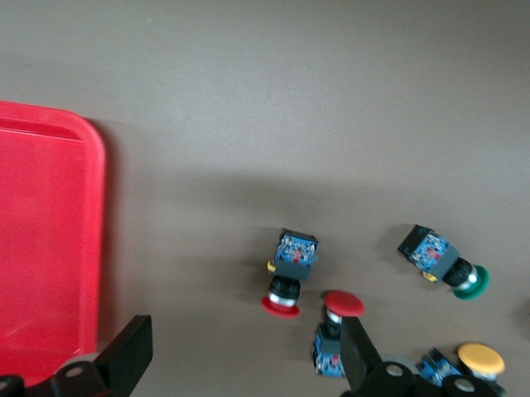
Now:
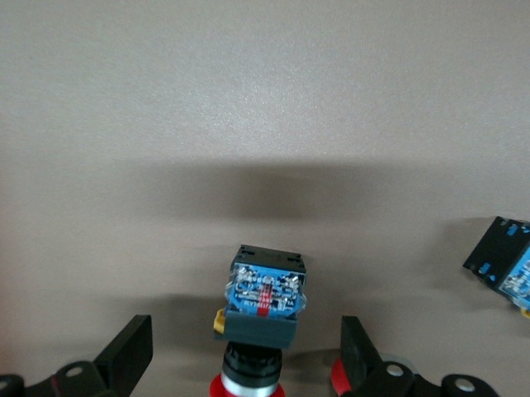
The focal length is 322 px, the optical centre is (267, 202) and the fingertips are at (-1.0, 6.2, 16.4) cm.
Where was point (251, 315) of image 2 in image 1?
[290, 262]
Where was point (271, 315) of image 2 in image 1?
[299, 263]
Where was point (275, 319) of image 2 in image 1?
[301, 265]
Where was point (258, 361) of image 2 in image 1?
[290, 286]
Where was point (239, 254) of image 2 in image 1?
[284, 232]
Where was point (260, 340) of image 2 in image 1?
[293, 275]
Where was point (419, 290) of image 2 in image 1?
[373, 260]
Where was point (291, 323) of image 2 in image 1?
[308, 268]
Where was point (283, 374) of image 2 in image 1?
[299, 298]
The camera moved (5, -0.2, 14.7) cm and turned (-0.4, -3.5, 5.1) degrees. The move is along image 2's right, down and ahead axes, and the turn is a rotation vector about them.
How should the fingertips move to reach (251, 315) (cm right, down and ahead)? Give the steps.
In image 1: (290, 262)
Lens distortion: small
With the camera's turn undone = (290, 262) rotated by (0.4, 3.5, -5.1) degrees = (315, 257)
Shift in x = 315 − 251 = 64 px
Pixels from centre = 315 − 267 = 48 px
Depth = (focal length × move right − pixels from centre × move ahead) / shift = (322 × 5 − 48 × 14.7) / 64 = (1610 − 705.6) / 64 = 904.4 / 64 = 14.1 cm
Right of the camera = (x − centre x) × depth / focal length = (251 − 267) × 14.1 / 322 = -0.7 cm
Down from the camera = (y − centre y) × depth / focal length = (315 − 202) × 14.1 / 322 = 4.9 cm
Offset = (right, down, depth) − fingertips = (-0.7, 4.9, 14.1) − (-1.0, 6.2, 16.4) = (0.3, -1.3, -2.3) cm
Would the fingertips close on that exact spot? maybe
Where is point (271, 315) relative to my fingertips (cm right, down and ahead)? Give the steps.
In image 1: (299, 263)
Lens distortion: small
With the camera's turn undone = (299, 263) rotated by (0.4, 3.5, -5.1) degrees = (324, 257)
Shift in y = 257 − 315 = -58 px
Pixels from centre = 257 − 202 = 55 px
Depth = (focal length × move down − pixels from centre × move ahead) / shift = (322 × (-0.2) − 55 × 14.7) / (-58) = (-64.4 − 808.5) / (-58) = -872.9 / (-58) = 15.0 cm
Right of the camera = (x − centre x) × depth / focal length = (271 − 267) × 15.0 / 322 = 0.2 cm
Down from the camera = (y − centre y) × depth / focal length = (315 − 202) × 15.0 / 322 = 5.3 cm
Offset = (right, down, depth) − fingertips = (0.2, 5.3, 15.0) − (-1.0, 6.2, 16.4) = (1.2, -0.9, -1.4) cm
Would the fingertips close on that exact spot? maybe
